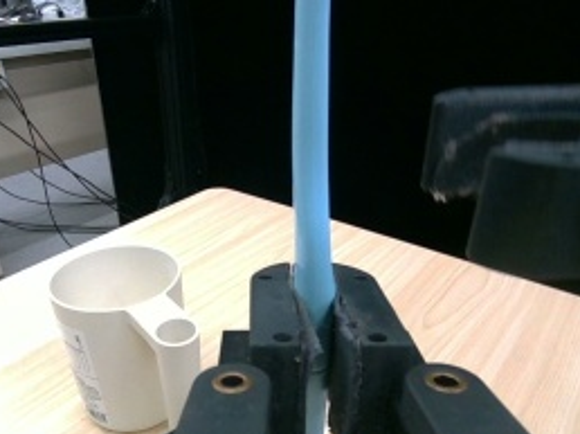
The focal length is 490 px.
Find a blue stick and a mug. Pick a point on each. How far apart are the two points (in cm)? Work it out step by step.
Blue stick: at (313, 282), depth: about 9.2 cm
Mug: at (129, 329), depth: about 25.7 cm
Difference in the image plane: about 8.7 cm
Depth difference = 25.7 - 9.2 = 16.5 cm
Straight-line distance = sqrt(difference in the image plane^2 + depth difference^2) = sqrt(8.7^2 + 16.5^2) = 18.7 cm
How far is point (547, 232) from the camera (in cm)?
8.9
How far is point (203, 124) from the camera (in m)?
1.37
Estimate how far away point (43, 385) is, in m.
0.34
